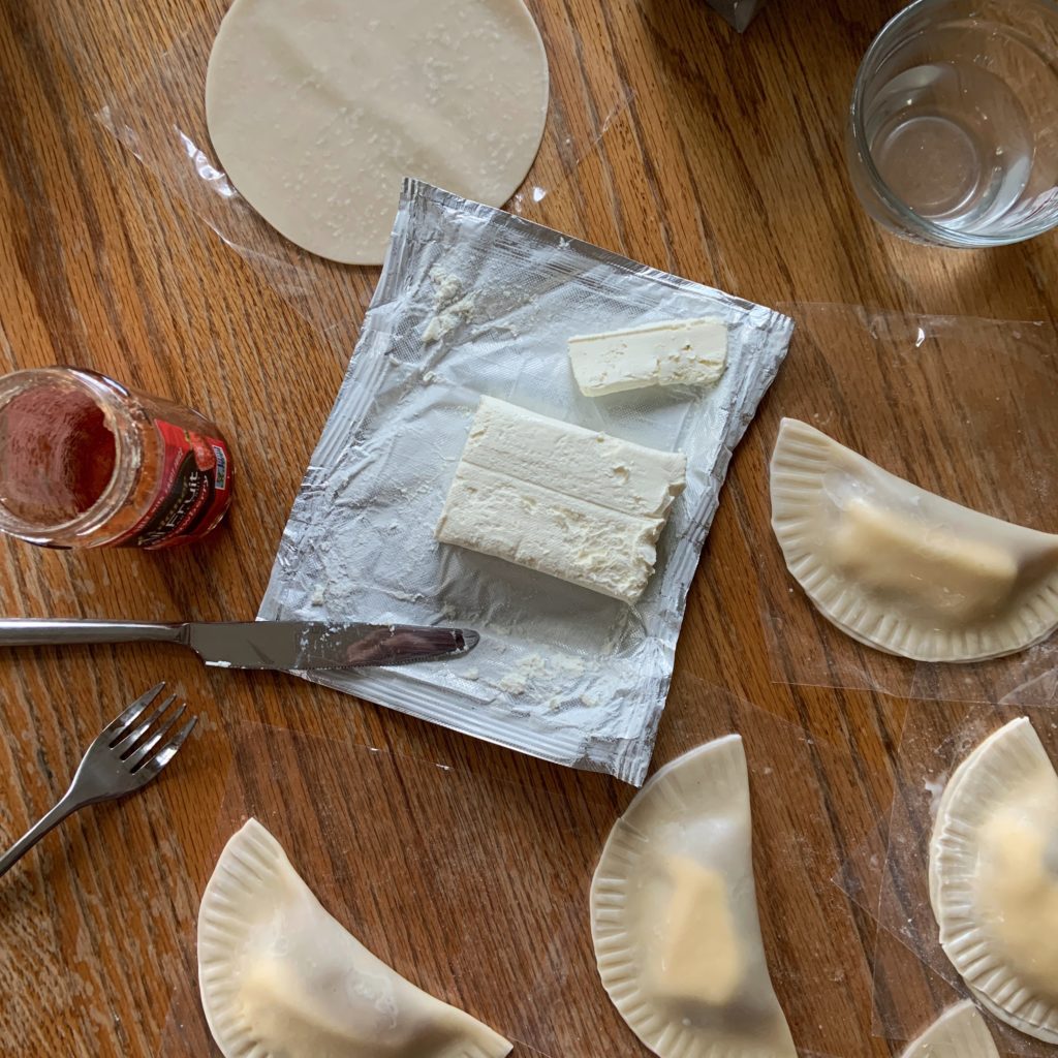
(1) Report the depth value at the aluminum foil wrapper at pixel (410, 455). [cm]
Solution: About 53.7 centimetres.
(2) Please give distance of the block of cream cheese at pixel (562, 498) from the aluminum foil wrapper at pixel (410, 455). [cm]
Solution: About 6.7 centimetres.
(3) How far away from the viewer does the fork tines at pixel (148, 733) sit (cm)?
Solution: About 53.6 centimetres.
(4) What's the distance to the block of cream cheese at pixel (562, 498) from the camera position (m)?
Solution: About 0.518 metres.
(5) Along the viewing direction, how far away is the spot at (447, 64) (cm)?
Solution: About 53.2 centimetres.
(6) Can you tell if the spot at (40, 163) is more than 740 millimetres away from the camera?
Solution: No.
